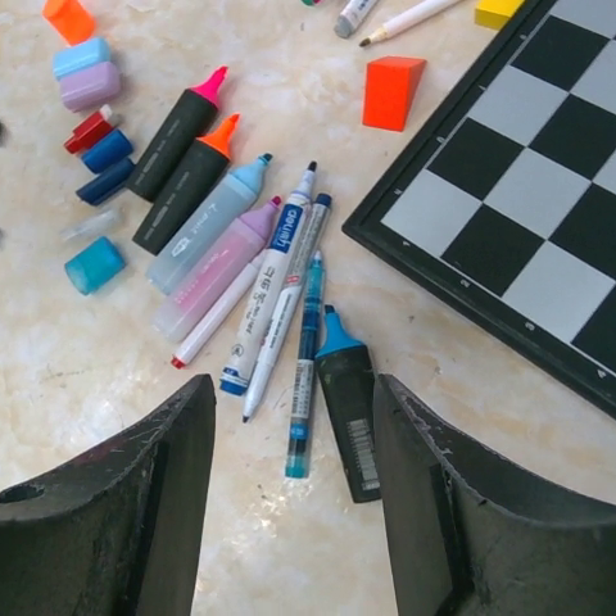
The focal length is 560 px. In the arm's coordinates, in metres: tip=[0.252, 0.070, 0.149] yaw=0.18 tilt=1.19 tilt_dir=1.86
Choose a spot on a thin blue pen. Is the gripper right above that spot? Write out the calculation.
Thin blue pen: at (295, 471)
Where the gripper would land: (365, 432)
Offset right in the image ≈ -0.037 m
Offset up in the image ≈ -0.017 m
Image right, in the arm's axes = (cos(yaw), sin(yaw)) = (cos(0.18), sin(0.18)) = (0.984, 0.179)
Image up, in the arm's axes = (-sin(yaw), cos(yaw)) = (-0.179, 0.984)
Move = offset right × image right + offset up × image up = -0.037 × (0.984, 0.179) + (-0.017) × (-0.179, 0.984) = (-0.033, -0.023) m
Goal = tip + move = (0.252, 0.070) + (-0.033, -0.023) = (0.219, 0.047) m
Distance to move = √((-0.033)² + (-0.023)²) = 0.040 m
Lined up (within 0.02 m)? 0.040 ≥ 0.02, so no
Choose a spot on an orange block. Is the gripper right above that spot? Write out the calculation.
Orange block: at (394, 71)
Where the gripper would land: (365, 432)
Offset right in the image ≈ 0.024 m
Offset up in the image ≈ 0.193 m
Image right, in the arm's axes = (cos(yaw), sin(yaw)) = (cos(0.18), sin(0.18)) = (0.984, 0.179)
Image up, in the arm's axes = (-sin(yaw), cos(yaw)) = (-0.179, 0.984)
Move = offset right × image right + offset up × image up = 0.024 × (0.984, 0.179) + 0.193 × (-0.179, 0.984) = (-0.011, 0.194) m
Goal = tip + move = (0.252, 0.070) + (-0.011, 0.194) = (0.241, 0.264) m
Distance to move = √((-0.011)² + 0.194²) = 0.194 m
Lined up (within 0.02 m)? 0.194 ≥ 0.02, so no
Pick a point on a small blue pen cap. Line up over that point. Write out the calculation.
Small blue pen cap: at (95, 263)
Where the gripper would land: (365, 432)
Offset right in the image ≈ -0.162 m
Offset up in the image ≈ 0.105 m
Image right, in the arm's axes = (cos(yaw), sin(yaw)) = (cos(0.18), sin(0.18)) = (0.984, 0.179)
Image up, in the arm's axes = (-sin(yaw), cos(yaw)) = (-0.179, 0.984)
Move = offset right × image right + offset up × image up = -0.162 × (0.984, 0.179) + 0.105 × (-0.179, 0.984) = (-0.178, 0.074) m
Goal = tip + move = (0.252, 0.070) + (-0.178, 0.074) = (0.074, 0.144) m
Distance to move = √((-0.178)² + 0.074²) = 0.193 m
Lined up already (within 0.02 m)? 0.193 ≥ 0.02, so no
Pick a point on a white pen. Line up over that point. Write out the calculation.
White pen: at (322, 205)
Where the gripper would land: (365, 432)
Offset right in the image ≈ -0.021 m
Offset up in the image ≈ 0.125 m
Image right, in the arm's axes = (cos(yaw), sin(yaw)) = (cos(0.18), sin(0.18)) = (0.984, 0.179)
Image up, in the arm's axes = (-sin(yaw), cos(yaw)) = (-0.179, 0.984)
Move = offset right × image right + offset up × image up = -0.021 × (0.984, 0.179) + 0.125 × (-0.179, 0.984) = (-0.043, 0.119) m
Goal = tip + move = (0.252, 0.070) + (-0.043, 0.119) = (0.209, 0.189) m
Distance to move = √((-0.043)² + 0.119²) = 0.127 m
Lined up already (within 0.02 m)? 0.127 ≥ 0.02, so no
